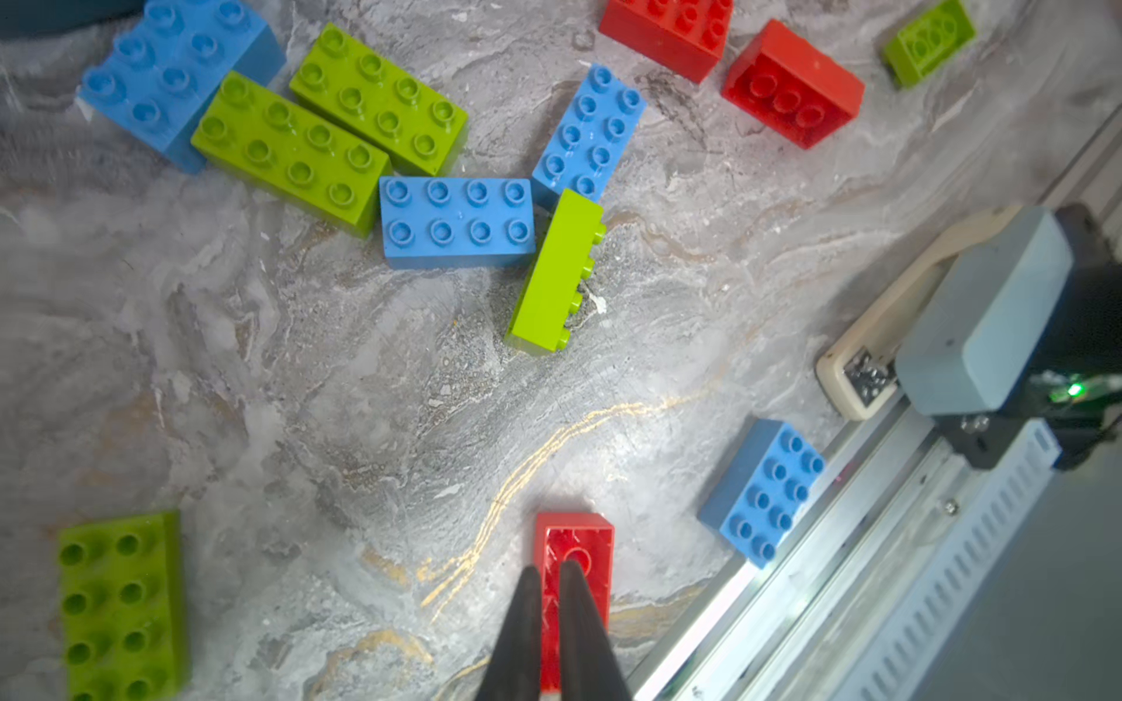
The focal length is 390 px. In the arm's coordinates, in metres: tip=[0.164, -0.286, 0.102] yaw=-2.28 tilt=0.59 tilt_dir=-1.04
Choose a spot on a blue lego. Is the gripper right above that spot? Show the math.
Blue lego: at (586, 147)
Going straight down, the gripper lands at: (503, 495)
Gap right in the image: about 0.034 m
Gap up in the image: about 0.151 m
Image right, in the arm's axes = (cos(yaw), sin(yaw)) = (cos(-2.28), sin(-2.28)) = (-0.651, -0.759)
Image up, in the arm's axes = (-sin(yaw), cos(yaw)) = (0.759, -0.651)
Move = gap right * image right + gap up * image up = 0.034 * (-0.651, -0.759) + 0.151 * (0.759, -0.651) = (0.092, -0.124) m
Target = tip + move = (0.164, -0.286) + (0.092, -0.124) = (0.256, -0.410) m
Length of the move = sqrt(0.092^2 + (-0.124)^2) = 0.154 m
Lined up (within 0.02 m)? 0.154 >= 0.02, so no
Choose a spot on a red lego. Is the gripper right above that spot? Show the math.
Red lego: at (785, 83)
Going straight down, the gripper lands at: (503, 495)
Gap right in the image: about 0.143 m
Gap up in the image: about 0.198 m
Image right, in the arm's axes = (cos(yaw), sin(yaw)) = (cos(-2.28), sin(-2.28)) = (-0.651, -0.759)
Image up, in the arm's axes = (-sin(yaw), cos(yaw)) = (0.759, -0.651)
Move = gap right * image right + gap up * image up = 0.143 * (-0.651, -0.759) + 0.198 * (0.759, -0.651) = (0.057, -0.237) m
Target = tip + move = (0.164, -0.286) + (0.057, -0.237) = (0.221, -0.523) m
Length of the move = sqrt(0.057^2 + (-0.237)^2) = 0.244 m
Lined up (within 0.02 m)? 0.244 >= 0.02, so no
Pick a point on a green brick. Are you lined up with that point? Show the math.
Green brick: at (345, 83)
Going straight down, the gripper lands at: (503, 495)
Gap right in the image: about -0.069 m
Gap up in the image: about 0.162 m
Image right, in the arm's axes = (cos(yaw), sin(yaw)) = (cos(-2.28), sin(-2.28)) = (-0.651, -0.759)
Image up, in the arm's axes = (-sin(yaw), cos(yaw)) = (0.759, -0.651)
Move = gap right * image right + gap up * image up = -0.069 * (-0.651, -0.759) + 0.162 * (0.759, -0.651) = (0.168, -0.053) m
Target = tip + move = (0.164, -0.286) + (0.168, -0.053) = (0.332, -0.339) m
Length of the move = sqrt(0.168^2 + (-0.053)^2) = 0.176 m
Lined up (within 0.02 m)? 0.176 >= 0.02, so no
